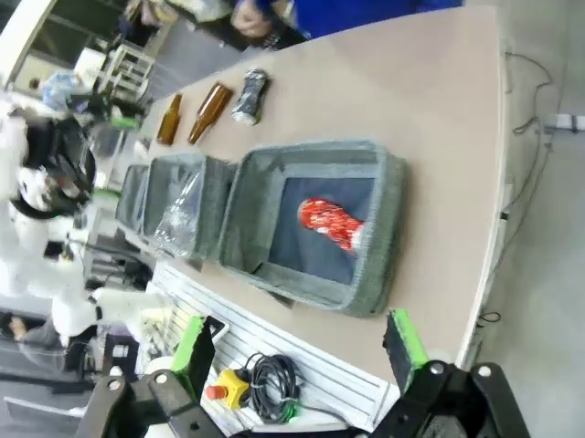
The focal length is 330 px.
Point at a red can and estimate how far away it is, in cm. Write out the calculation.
Pixel: (322, 216)
Edges: (325, 234), (340, 207)
Span in pixels = √((340 − 325)² + (234 − 207)²) = 31 px
Real span ≈ 4.4 cm
Depth = focal length × real span ÷ span in pixels = 330 × 4.4 ÷ 31 = 46.8 cm
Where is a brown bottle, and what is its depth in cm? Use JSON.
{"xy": [220, 95], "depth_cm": 83.2}
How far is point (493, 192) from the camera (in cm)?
35.7
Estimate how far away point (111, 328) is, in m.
2.389
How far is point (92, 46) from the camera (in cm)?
401.0
